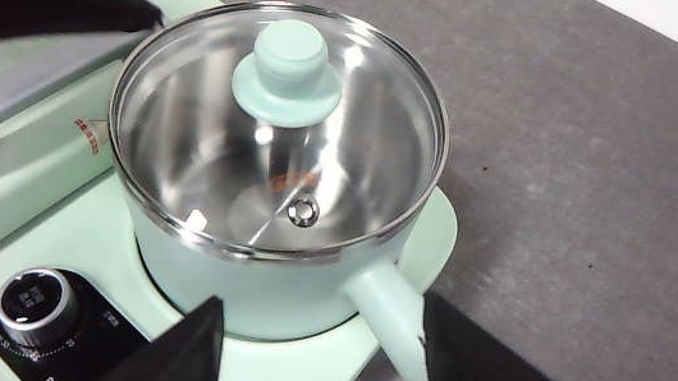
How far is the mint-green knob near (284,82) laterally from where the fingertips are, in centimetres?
left by 1.7 cm

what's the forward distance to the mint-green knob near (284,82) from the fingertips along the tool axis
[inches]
5.4 in

